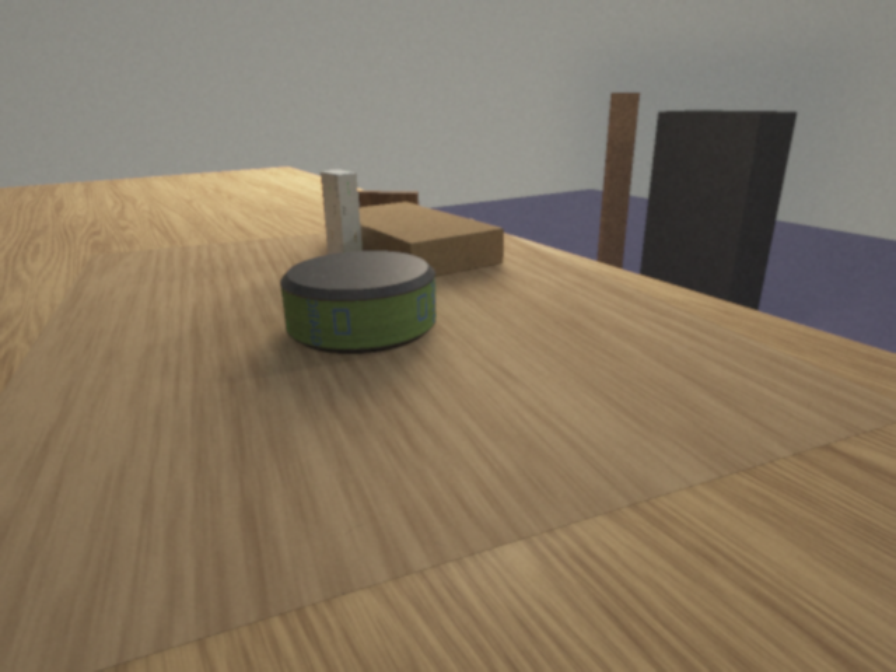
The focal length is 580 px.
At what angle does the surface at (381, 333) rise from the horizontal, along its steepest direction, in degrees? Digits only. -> 90
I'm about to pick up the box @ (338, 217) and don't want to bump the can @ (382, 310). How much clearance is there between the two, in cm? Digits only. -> 9
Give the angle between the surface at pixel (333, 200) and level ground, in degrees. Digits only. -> 90
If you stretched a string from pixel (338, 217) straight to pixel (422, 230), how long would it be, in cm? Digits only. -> 7
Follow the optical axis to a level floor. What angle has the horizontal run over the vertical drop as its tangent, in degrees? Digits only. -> 68
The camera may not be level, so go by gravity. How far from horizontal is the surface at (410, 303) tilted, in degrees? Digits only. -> 90
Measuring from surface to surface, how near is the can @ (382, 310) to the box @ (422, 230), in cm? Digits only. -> 5
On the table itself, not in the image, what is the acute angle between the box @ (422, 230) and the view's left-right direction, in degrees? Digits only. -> 57
